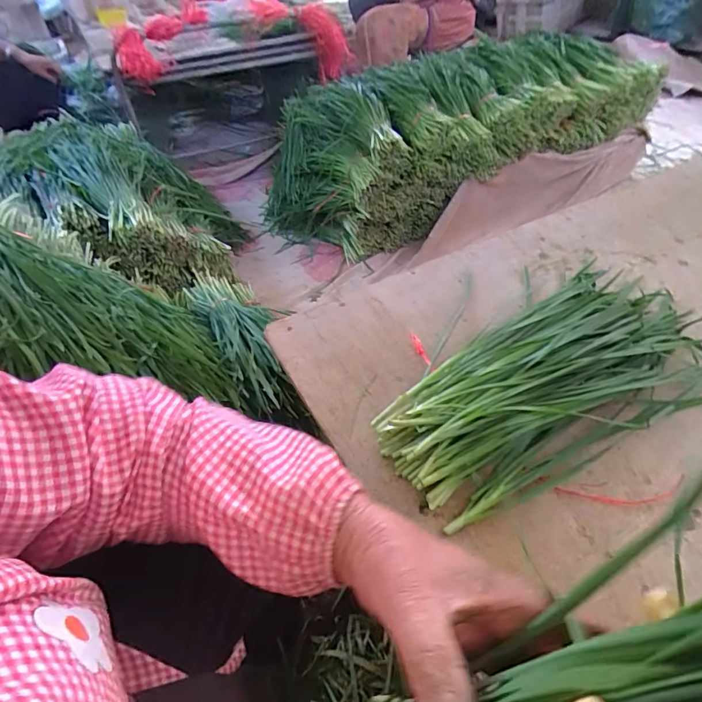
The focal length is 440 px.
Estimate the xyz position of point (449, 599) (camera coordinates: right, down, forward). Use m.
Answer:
(0.043, 0.109, 0.190)

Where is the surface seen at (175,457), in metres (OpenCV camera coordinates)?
(-0.106, 0.064, 0.262)

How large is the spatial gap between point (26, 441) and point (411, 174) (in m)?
1.092

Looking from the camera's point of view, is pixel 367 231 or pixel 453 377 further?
pixel 367 231

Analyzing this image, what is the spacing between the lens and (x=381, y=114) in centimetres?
118.1

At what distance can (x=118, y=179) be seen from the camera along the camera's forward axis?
1.035 metres

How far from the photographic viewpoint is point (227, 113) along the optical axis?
204.5cm

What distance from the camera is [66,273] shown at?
2.269ft

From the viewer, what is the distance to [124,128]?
1361mm

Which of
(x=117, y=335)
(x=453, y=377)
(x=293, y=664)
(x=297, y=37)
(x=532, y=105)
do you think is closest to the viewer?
(x=453, y=377)

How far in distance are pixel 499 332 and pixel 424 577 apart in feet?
1.143

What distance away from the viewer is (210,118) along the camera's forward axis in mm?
2076

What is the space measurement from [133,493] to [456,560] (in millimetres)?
190

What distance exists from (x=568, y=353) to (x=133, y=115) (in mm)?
1522

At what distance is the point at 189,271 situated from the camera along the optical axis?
1107 mm

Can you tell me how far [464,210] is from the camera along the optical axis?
128.4 centimetres

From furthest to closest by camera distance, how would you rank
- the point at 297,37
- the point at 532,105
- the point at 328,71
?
the point at 328,71, the point at 297,37, the point at 532,105

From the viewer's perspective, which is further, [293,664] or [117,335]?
[117,335]

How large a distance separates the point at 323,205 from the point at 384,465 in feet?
3.360

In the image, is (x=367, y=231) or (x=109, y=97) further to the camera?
(x=109, y=97)

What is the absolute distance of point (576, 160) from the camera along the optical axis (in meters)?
1.322

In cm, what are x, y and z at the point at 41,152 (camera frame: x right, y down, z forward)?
(-76.2, -48.7, 107.2)
